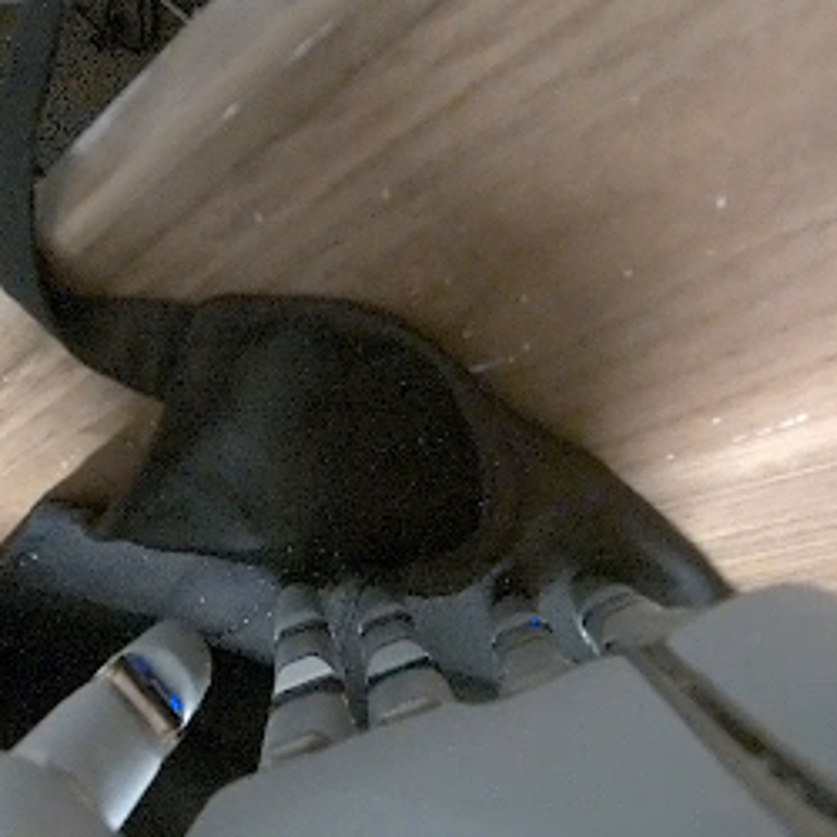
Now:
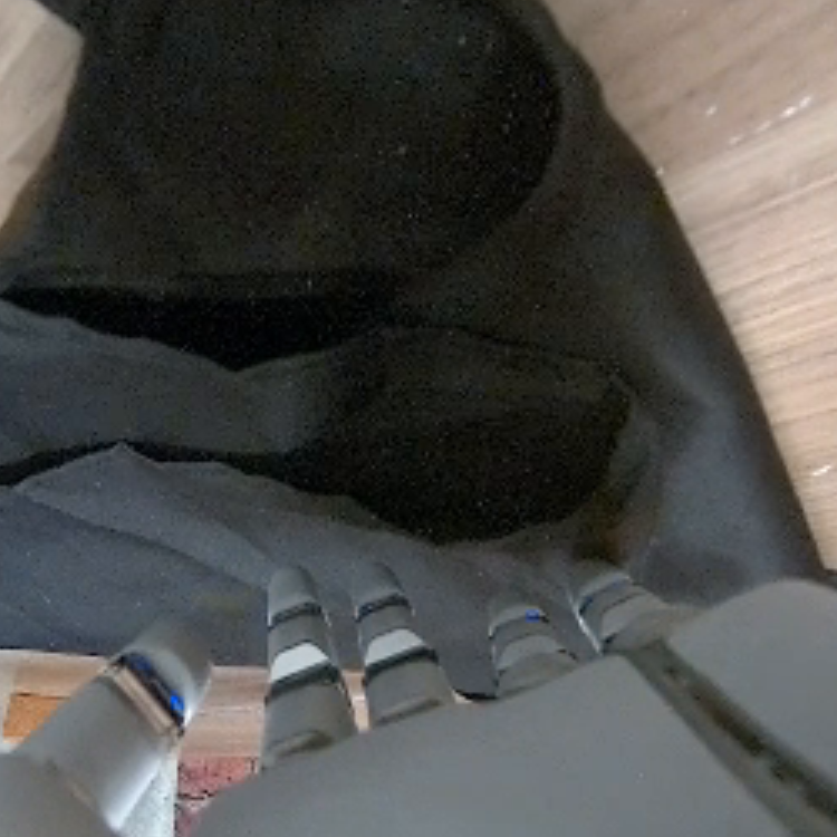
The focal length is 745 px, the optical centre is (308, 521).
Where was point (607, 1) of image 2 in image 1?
[622, 352]
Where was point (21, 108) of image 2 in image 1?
[95, 400]
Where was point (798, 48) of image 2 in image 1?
[793, 386]
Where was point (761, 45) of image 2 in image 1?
[759, 383]
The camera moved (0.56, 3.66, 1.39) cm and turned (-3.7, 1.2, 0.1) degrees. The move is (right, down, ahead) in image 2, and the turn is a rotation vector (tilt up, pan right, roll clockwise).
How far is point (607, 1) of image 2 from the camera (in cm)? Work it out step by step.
Match in image 1: (622, 352)
Lens distortion: small, but non-square pixels can throw off triangulation
Estimated depth ≈ 11.0 cm
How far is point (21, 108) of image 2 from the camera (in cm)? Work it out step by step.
Match in image 1: (95, 400)
Lens distortion: small, but non-square pixels can throw off triangulation
Estimated depth ≈ 13.6 cm
